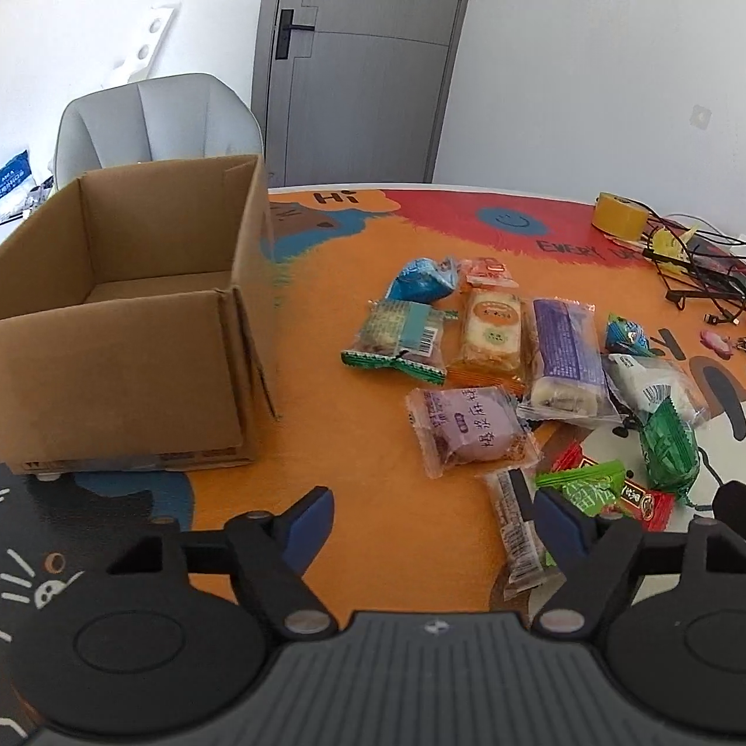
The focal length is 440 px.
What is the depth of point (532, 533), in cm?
16.5
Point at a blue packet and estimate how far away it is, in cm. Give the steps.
Position in the image: (425, 280)
Endpoints: (392, 281), (458, 280)
Size in pixels = √((458 - 392)² + (281 - 280)²) = 66 px
Physical size ≈ 4.7 cm
Distance from the camera = focal length · physical size / size in pixels = 440 · 4.7 / 66 = 31.3 cm
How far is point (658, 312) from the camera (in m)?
0.386
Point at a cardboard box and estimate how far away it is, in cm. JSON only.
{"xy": [124, 314], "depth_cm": 11.1}
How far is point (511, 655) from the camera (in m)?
0.052
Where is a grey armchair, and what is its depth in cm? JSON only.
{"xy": [185, 114], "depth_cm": 63.0}
